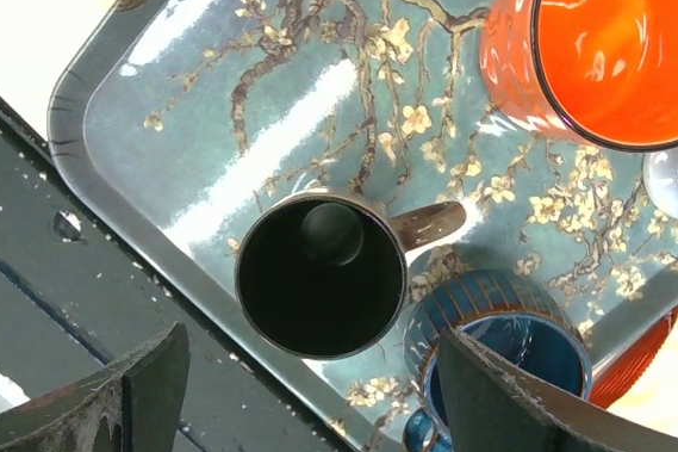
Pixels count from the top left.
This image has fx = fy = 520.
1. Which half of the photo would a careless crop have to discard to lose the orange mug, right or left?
right
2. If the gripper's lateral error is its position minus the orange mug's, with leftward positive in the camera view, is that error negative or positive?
positive
